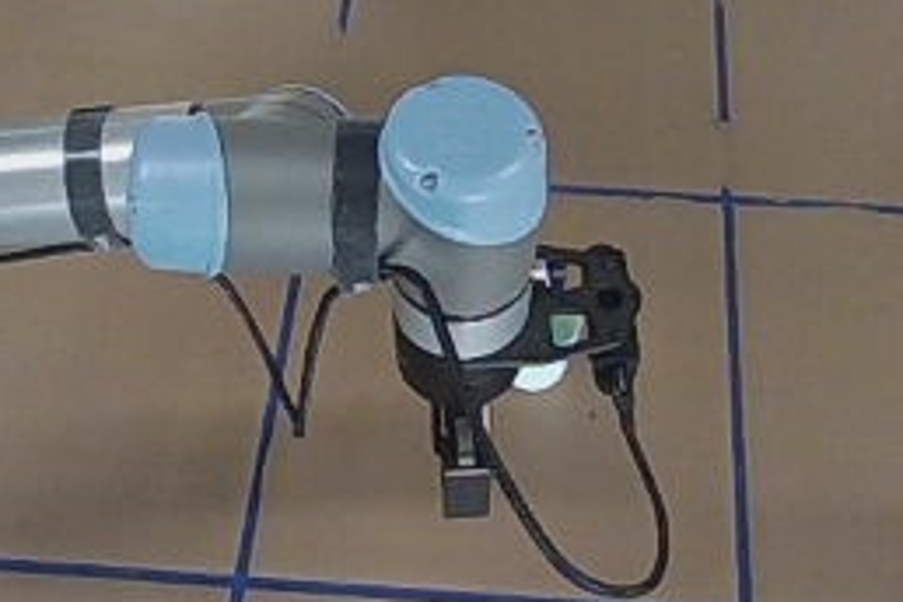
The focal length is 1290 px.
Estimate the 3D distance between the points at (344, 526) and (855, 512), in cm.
41.8
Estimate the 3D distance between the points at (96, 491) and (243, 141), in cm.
57.6
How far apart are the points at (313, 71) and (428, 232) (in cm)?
78.2
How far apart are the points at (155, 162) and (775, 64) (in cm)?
88.7
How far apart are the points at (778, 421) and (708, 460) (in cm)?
7.1
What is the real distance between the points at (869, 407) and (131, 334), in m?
0.651
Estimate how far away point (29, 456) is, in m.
1.086
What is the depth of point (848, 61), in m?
1.343
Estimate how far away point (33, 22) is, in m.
1.367
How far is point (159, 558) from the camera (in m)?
1.034
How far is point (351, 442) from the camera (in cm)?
109.3
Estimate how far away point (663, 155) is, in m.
1.267
